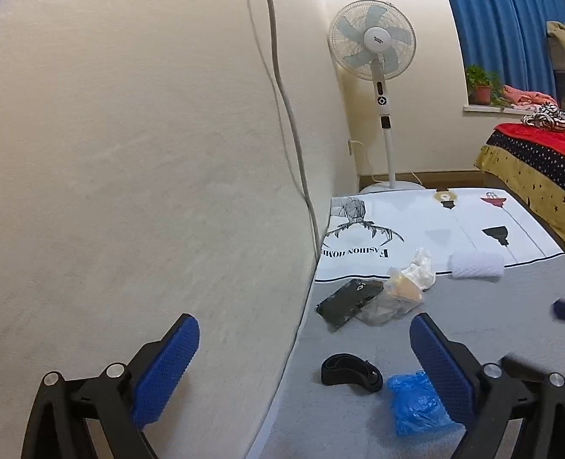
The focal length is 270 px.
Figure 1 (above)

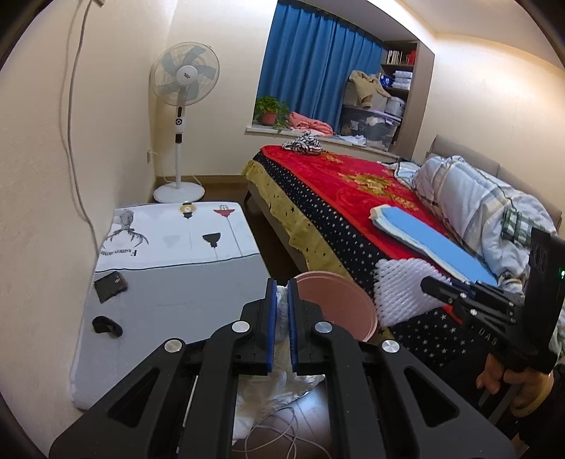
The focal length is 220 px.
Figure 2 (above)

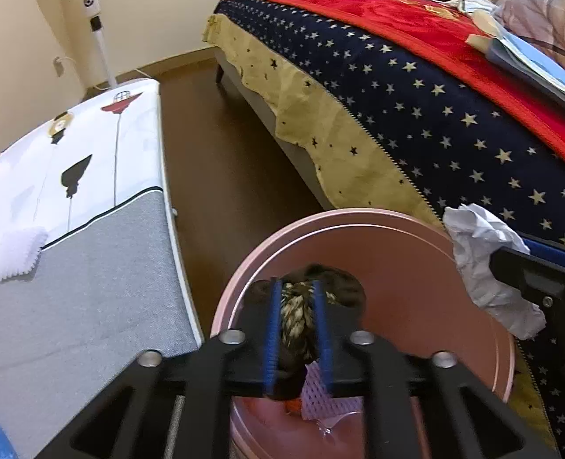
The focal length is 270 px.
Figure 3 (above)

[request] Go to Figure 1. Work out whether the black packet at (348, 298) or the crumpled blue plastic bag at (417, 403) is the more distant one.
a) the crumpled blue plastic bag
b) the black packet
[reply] b) the black packet
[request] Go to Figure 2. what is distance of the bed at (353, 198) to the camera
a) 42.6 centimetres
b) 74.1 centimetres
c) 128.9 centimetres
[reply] b) 74.1 centimetres
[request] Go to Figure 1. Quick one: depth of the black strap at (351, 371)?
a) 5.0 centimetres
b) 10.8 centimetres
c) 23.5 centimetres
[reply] c) 23.5 centimetres
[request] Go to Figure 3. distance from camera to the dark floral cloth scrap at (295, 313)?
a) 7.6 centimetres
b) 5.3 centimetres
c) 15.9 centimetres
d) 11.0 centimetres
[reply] d) 11.0 centimetres
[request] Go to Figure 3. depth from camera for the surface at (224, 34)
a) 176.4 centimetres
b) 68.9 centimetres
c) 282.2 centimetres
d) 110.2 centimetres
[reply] b) 68.9 centimetres
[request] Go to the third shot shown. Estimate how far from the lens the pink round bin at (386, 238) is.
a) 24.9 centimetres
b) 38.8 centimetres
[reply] a) 24.9 centimetres
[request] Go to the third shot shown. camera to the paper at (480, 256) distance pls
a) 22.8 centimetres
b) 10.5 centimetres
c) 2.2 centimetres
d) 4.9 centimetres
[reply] b) 10.5 centimetres
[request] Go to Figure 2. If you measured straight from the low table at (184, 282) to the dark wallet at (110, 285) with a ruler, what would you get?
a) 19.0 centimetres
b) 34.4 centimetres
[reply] a) 19.0 centimetres
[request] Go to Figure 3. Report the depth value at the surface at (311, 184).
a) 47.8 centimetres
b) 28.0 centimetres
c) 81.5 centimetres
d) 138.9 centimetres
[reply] a) 47.8 centimetres
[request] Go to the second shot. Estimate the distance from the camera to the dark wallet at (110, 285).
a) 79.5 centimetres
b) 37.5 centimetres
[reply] b) 37.5 centimetres
